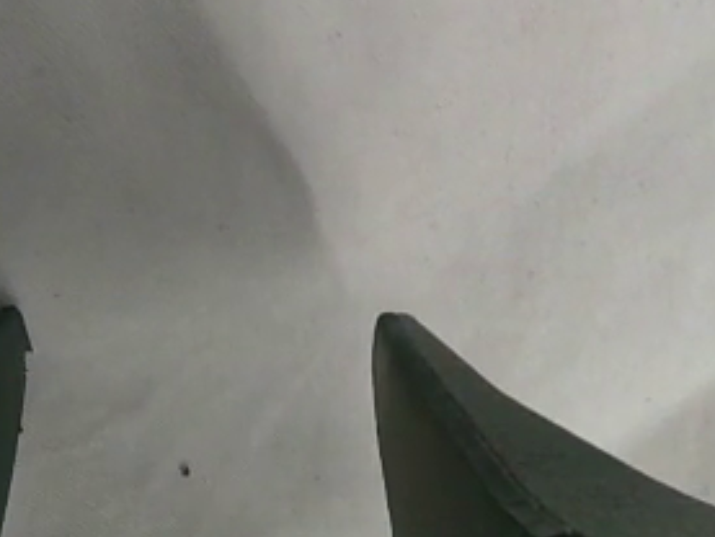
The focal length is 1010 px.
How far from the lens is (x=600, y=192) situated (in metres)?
0.193

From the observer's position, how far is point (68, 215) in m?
0.145

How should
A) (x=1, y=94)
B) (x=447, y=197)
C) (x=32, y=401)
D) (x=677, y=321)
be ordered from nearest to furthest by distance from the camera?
(x=1, y=94) → (x=32, y=401) → (x=447, y=197) → (x=677, y=321)

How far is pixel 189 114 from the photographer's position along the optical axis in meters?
0.147

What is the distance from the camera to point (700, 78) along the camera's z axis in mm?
192

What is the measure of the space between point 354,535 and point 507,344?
0.157 ft

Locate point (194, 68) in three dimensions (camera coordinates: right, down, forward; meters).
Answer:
(-0.024, -0.029, 0.145)

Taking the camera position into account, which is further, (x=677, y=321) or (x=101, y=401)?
(x=677, y=321)

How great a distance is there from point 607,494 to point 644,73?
0.117 metres

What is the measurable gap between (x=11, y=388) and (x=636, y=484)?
89 mm

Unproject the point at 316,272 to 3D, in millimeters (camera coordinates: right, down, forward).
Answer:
(-7, 0, 170)

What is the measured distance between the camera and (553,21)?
171 millimetres

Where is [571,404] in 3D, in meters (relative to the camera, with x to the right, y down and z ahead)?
(0.043, 0.027, 0.214)

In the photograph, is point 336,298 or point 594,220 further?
point 594,220

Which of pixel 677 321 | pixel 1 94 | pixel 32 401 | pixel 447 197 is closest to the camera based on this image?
pixel 1 94

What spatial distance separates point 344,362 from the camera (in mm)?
182

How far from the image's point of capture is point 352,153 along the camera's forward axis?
16.4 cm

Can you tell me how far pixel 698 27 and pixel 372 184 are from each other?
6.8 centimetres

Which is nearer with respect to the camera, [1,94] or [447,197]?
[1,94]

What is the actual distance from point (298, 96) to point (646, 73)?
6.8cm

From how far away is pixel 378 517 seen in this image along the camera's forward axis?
203 mm

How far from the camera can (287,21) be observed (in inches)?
5.84

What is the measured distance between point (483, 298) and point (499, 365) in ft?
0.054
